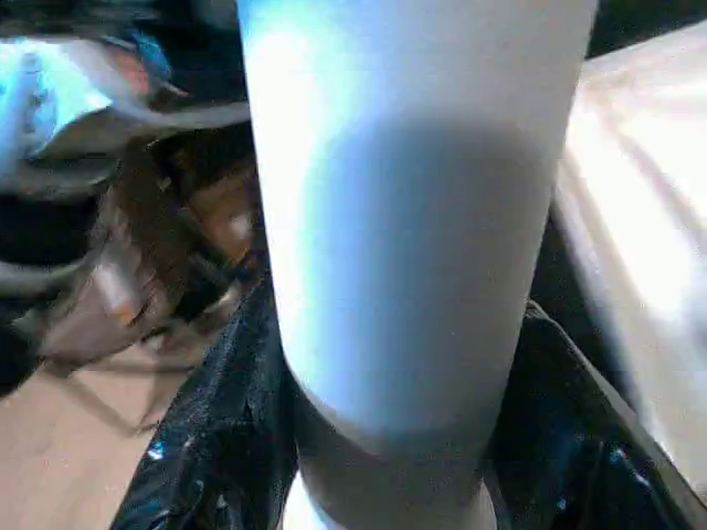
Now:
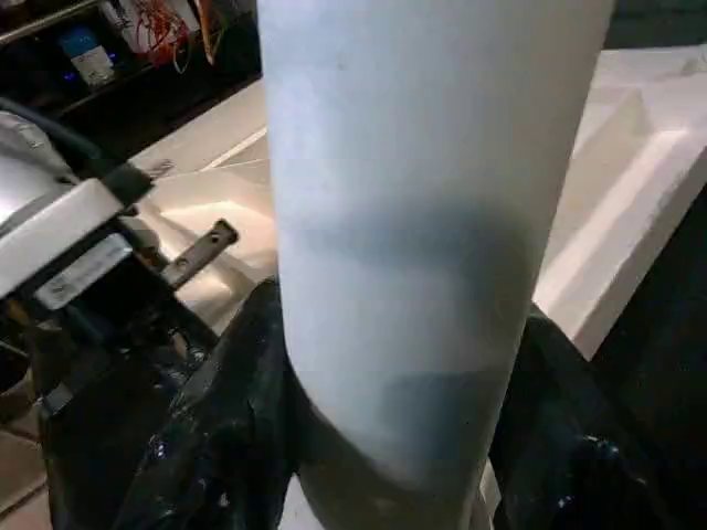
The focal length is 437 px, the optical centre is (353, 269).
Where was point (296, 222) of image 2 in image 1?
moved
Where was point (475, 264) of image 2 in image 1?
moved
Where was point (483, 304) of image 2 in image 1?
moved
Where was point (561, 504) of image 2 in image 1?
on the gripper
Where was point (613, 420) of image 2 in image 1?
on the gripper
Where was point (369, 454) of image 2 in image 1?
moved
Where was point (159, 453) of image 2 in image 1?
on the gripper
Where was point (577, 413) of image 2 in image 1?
on the gripper
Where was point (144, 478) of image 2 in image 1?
on the gripper
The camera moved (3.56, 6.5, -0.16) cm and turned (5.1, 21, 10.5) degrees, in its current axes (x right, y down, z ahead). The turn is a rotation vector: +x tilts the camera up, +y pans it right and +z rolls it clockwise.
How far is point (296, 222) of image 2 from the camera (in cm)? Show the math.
In image 1: it moved, so can't triangulate
Estimated depth: about 5.7 cm
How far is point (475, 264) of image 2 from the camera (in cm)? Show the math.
In image 1: it moved, so can't triangulate
Estimated depth: about 5.3 cm
